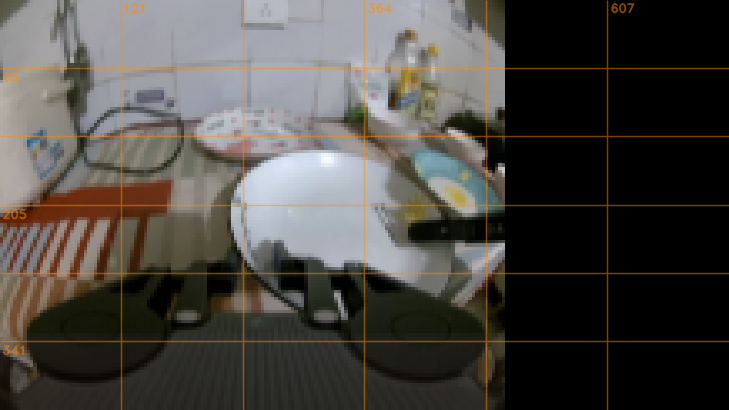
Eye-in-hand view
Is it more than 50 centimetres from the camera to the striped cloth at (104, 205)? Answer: no
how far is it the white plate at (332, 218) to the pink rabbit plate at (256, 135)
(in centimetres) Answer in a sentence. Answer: The pink rabbit plate at (256, 135) lies at a distance from the white plate at (332, 218) of about 24.7 centimetres.
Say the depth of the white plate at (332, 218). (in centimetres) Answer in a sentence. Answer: Seen from the camera, the white plate at (332, 218) lies at a depth of 21.0 centimetres.
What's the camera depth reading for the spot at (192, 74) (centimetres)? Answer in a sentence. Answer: The z-distance from the camera to the spot at (192, 74) is 41.8 centimetres.
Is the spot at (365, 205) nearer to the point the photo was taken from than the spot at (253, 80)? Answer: yes
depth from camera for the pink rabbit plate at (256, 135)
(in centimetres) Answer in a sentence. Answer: As far as I can tell, the pink rabbit plate at (256, 135) is 41.1 centimetres from the camera.
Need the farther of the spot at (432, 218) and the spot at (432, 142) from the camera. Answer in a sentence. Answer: Comparing the spot at (432, 218) with the spot at (432, 142), the object at greater depth is the spot at (432, 142).
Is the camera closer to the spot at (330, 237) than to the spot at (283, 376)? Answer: no
